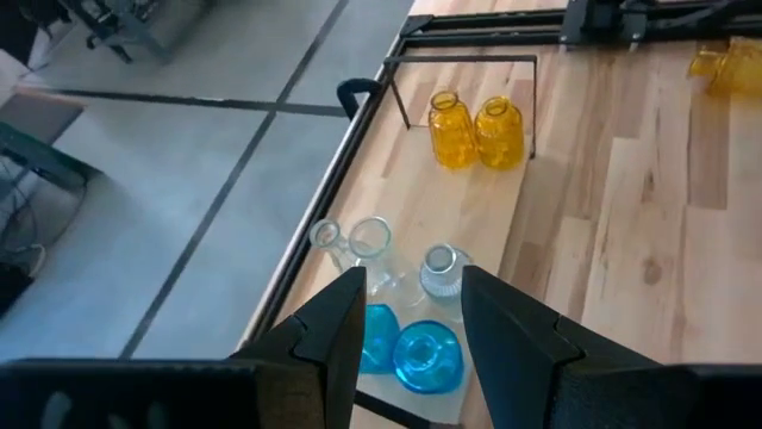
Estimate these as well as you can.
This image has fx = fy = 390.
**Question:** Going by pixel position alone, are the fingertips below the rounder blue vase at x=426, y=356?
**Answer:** no

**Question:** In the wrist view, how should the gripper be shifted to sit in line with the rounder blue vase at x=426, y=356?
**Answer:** right by 1.2 inches, then down by 7.5 inches

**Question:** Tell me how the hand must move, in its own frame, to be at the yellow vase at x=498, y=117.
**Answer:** right by 5.1 inches, then up by 0.4 inches, then forward by 15.3 inches

